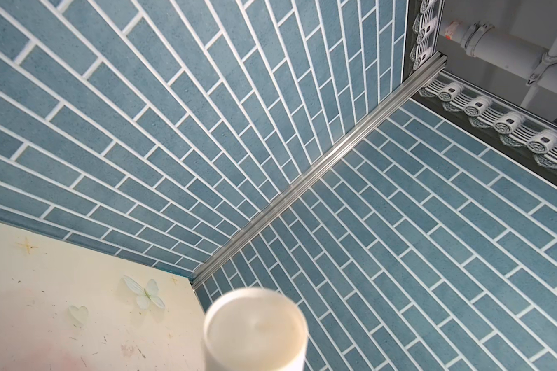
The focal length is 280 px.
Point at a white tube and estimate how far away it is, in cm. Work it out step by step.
Position in the image: (254, 322)
Edges: (204, 367), (302, 369)
Size in pixels = √((302 − 204)² + (369 − 367)²) = 98 px
Physical size ≈ 2.2 cm
Depth = focal length × physical size ÷ size in pixels = 280 × 2.2 ÷ 98 = 6.3 cm
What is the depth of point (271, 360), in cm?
5.8
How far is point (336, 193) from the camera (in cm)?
80.3
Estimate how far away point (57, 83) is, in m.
0.386
